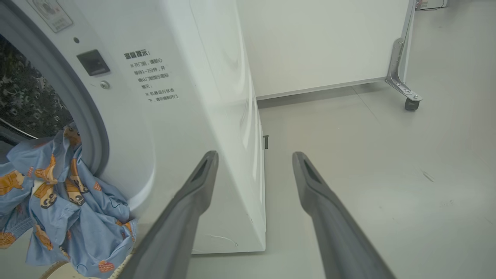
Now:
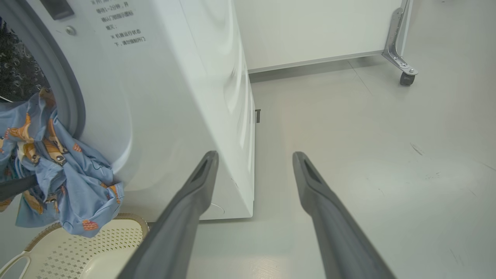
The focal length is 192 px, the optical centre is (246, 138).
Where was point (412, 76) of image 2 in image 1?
[417, 102]
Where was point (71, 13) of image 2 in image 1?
[107, 70]
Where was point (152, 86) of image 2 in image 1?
[178, 135]
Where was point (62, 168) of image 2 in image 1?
[79, 207]
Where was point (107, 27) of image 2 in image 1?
[143, 86]
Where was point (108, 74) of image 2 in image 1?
[136, 121]
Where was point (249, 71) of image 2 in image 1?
[257, 98]
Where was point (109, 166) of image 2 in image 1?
[125, 203]
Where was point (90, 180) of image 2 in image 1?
[106, 219]
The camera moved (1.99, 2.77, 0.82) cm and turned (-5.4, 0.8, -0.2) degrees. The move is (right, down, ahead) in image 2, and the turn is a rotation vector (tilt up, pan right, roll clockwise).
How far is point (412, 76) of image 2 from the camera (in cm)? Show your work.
Match in image 1: (417, 102)
Lens distortion: too large to triangulate
Depth by eye ≈ 64.3 cm
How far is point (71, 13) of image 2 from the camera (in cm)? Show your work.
Match in image 1: (107, 70)
Lens distortion: too large to triangulate
Depth by eye ≈ 15.2 cm
